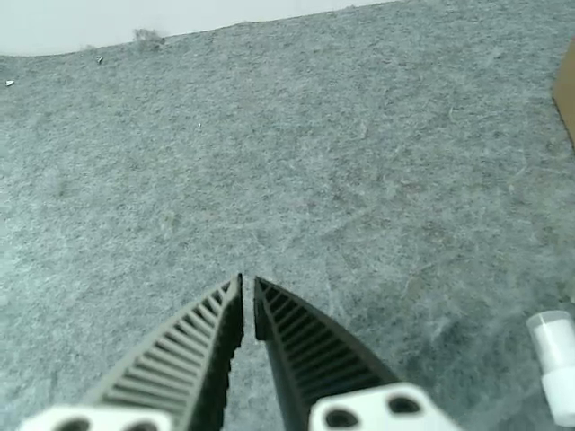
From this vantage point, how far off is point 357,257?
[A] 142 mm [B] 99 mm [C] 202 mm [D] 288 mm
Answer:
[C]
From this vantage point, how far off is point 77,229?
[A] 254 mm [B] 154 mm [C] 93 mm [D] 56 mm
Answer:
[A]
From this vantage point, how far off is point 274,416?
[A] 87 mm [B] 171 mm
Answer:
[B]
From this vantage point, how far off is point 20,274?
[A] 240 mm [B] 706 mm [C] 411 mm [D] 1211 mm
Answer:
[A]
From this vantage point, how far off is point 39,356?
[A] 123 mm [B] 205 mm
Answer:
[B]
